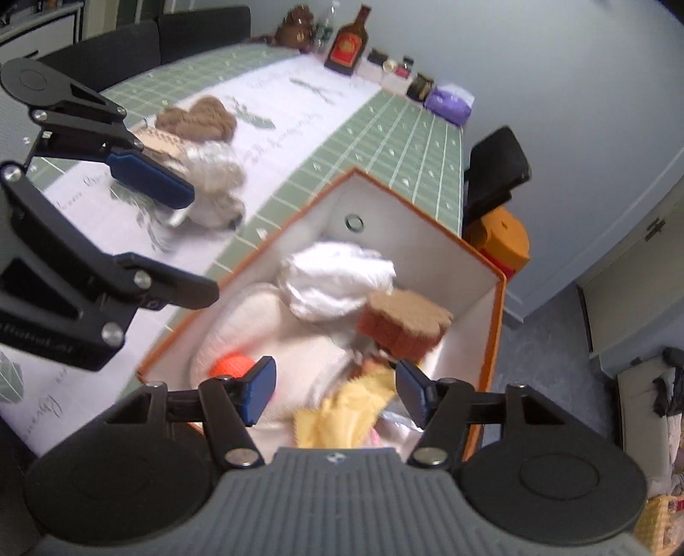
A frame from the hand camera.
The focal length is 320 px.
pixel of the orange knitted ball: (233, 366)
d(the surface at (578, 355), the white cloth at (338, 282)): 229 cm
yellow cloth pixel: (346, 411)
